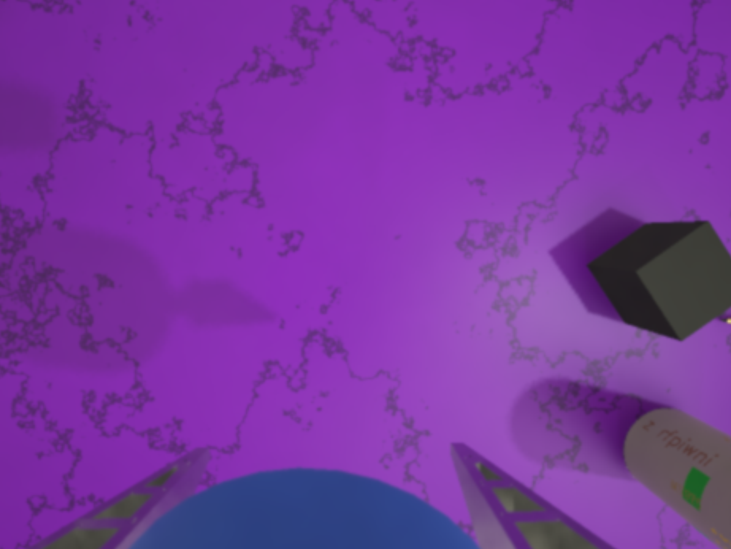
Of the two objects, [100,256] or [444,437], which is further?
[444,437]

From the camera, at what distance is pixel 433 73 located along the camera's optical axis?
25.7cm

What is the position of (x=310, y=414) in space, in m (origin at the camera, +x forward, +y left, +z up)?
(0.272, 0.035, -0.088)

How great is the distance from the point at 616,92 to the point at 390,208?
153 mm

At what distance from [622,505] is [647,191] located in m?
0.20

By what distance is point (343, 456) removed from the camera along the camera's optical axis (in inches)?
10.84

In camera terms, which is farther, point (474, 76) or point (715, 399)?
point (715, 399)

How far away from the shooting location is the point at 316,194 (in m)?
0.26

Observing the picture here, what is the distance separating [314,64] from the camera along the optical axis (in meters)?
0.25

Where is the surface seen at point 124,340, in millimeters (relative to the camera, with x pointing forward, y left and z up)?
(260, 147, -40)

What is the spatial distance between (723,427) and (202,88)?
39.0 cm

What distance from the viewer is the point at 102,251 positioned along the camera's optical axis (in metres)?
0.25

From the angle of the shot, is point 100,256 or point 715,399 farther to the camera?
point 715,399

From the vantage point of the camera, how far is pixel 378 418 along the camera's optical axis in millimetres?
274

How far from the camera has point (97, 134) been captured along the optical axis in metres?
0.25

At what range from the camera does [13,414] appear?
0.26m

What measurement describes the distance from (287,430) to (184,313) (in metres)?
0.10
